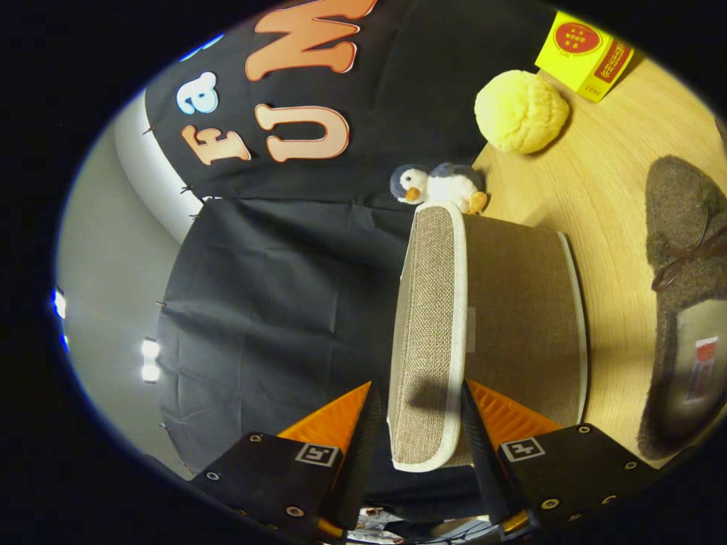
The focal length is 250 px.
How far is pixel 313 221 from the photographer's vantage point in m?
1.06

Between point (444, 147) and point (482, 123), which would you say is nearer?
point (482, 123)

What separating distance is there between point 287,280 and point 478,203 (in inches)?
31.89

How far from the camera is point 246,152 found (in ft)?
2.57

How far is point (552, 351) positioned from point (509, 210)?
0.32 m

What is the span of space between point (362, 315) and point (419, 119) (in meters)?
0.77

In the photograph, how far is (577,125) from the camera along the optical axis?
175 millimetres

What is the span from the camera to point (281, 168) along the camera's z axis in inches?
35.06

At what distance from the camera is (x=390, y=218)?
0.99m

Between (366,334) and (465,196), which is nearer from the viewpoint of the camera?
(465,196)

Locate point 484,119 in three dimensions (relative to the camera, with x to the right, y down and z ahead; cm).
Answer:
(15.4, -25.6, 26.1)

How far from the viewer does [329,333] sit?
0.90 m

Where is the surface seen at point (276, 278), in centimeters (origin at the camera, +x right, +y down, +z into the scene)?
(-37.3, 2.4, 101.9)

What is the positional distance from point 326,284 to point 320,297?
0.06 metres

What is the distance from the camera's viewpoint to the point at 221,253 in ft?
3.67

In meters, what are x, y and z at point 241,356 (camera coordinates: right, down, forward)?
(-0.518, 0.374, 0.884)

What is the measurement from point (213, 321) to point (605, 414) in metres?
1.25

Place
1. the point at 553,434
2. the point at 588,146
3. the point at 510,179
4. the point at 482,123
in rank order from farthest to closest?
the point at 510,179
the point at 482,123
the point at 588,146
the point at 553,434

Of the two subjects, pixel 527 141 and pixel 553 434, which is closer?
pixel 553 434

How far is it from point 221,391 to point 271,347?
35.5 cm

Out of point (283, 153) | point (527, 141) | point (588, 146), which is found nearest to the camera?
point (588, 146)

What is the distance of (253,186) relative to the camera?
3.505ft

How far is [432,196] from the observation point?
48.8cm
